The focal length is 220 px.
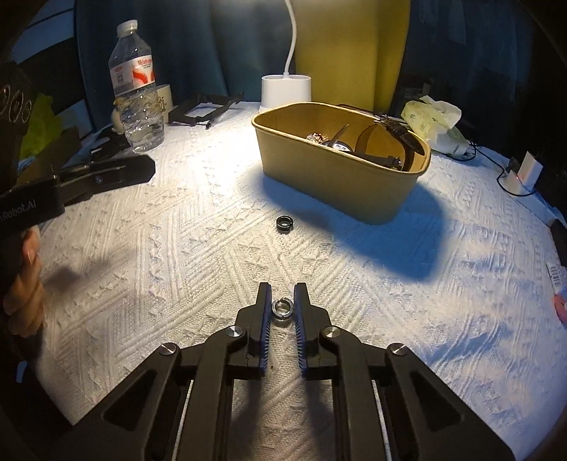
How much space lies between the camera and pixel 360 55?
0.286m

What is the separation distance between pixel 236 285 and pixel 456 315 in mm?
153

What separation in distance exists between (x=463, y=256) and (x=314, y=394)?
16.1 cm

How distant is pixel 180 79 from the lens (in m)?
0.394

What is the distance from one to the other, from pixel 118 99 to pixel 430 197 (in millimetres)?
422

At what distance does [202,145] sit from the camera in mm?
270

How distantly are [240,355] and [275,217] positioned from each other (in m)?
0.120

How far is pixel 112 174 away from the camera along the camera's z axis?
0.304 ft

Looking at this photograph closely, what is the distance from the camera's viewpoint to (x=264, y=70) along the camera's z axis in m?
0.367

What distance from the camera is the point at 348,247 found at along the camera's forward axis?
152 mm

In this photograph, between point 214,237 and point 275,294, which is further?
point 214,237

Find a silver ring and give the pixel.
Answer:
(282, 307)

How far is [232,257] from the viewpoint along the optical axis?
148 mm

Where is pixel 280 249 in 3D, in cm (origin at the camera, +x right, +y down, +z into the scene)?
(-0.2, 1.0, 15.2)

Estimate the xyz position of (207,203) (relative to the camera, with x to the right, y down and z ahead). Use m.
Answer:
(-0.067, -0.029, 0.187)

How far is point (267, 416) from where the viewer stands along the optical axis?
0.265ft

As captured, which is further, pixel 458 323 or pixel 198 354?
pixel 458 323
